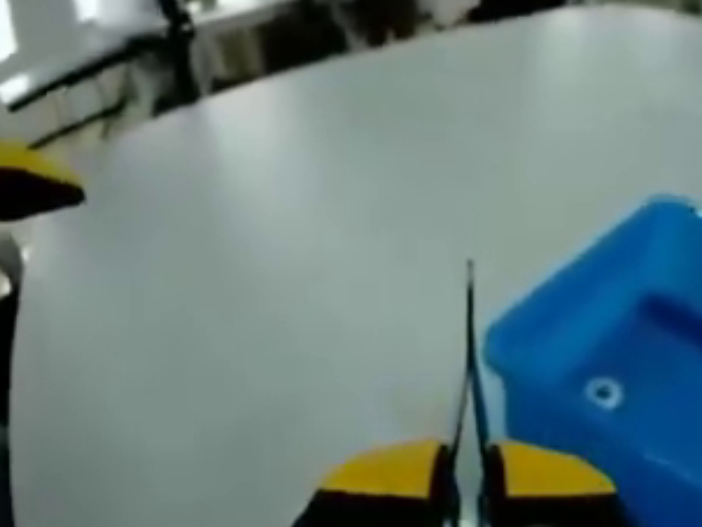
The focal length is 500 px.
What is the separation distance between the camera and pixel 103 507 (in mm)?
182

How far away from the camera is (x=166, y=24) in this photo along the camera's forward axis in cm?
63.4

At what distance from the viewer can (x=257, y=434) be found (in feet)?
0.674

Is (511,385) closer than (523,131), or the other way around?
(511,385)

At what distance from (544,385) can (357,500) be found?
2.85 inches

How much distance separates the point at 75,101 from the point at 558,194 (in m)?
4.459

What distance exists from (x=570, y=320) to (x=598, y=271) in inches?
0.89

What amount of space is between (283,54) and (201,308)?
2.513m

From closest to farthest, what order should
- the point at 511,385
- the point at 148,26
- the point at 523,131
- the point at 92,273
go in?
the point at 511,385 → the point at 92,273 → the point at 523,131 → the point at 148,26

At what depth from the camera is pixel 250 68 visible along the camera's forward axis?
288.2 centimetres

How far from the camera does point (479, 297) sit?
24.7 centimetres

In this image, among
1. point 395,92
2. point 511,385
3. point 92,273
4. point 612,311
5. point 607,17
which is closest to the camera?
point 511,385

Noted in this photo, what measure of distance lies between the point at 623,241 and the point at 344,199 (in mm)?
213

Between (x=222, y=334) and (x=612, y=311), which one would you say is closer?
(x=612, y=311)

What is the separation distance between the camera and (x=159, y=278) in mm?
317

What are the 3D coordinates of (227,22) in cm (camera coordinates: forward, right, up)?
(186.5, -56.4, 97.7)

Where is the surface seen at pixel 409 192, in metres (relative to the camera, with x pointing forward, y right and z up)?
(0.345, 0.041, 0.050)

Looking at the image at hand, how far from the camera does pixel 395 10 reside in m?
2.277

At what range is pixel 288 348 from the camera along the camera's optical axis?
244mm

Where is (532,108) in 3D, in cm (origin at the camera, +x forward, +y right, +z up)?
(43.5, 17.2, 14.9)

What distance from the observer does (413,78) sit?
0.571 metres

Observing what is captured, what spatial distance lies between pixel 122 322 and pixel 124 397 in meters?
0.063

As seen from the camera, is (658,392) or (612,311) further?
(612,311)
